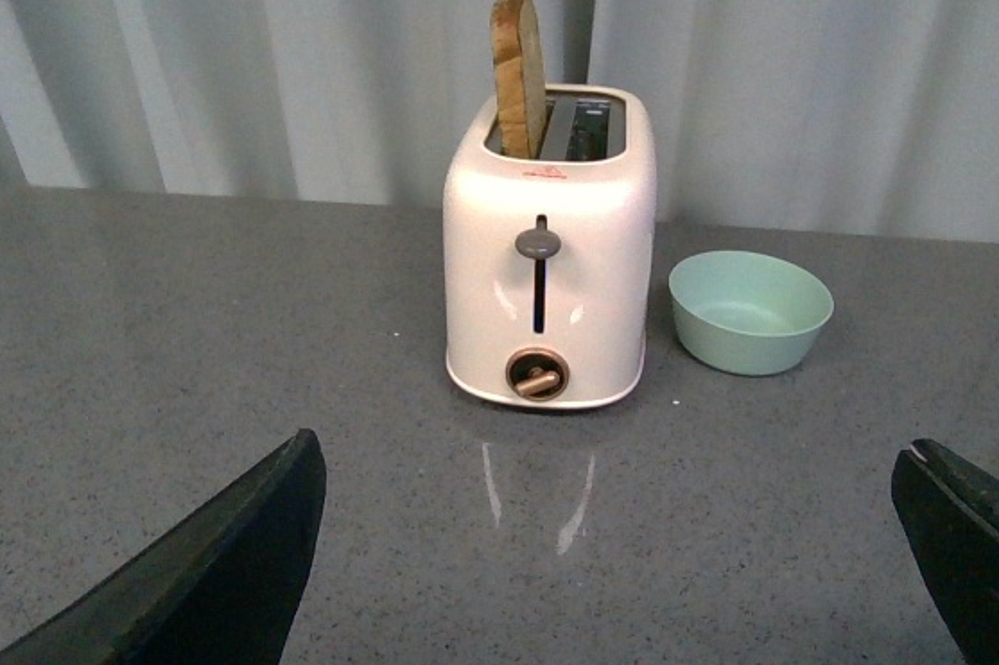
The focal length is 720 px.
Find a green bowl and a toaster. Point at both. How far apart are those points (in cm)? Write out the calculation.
Green bowl: at (752, 312), depth ≈ 58.7 cm
Toaster: at (549, 232), depth ≈ 38.3 cm
Difference in the image plane ≈ 17.5 cm
Depth difference = 58.7 − 38.3 = 20.4 cm
Total distance = √(difference in the image plane² + depth difference²) = √(17.5² + 20.4²) = 26.9 cm
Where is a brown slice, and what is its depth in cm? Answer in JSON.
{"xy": [517, 58], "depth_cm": 43.0}
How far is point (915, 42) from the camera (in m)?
0.628
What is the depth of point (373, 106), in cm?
70.6
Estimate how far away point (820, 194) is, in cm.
72.2
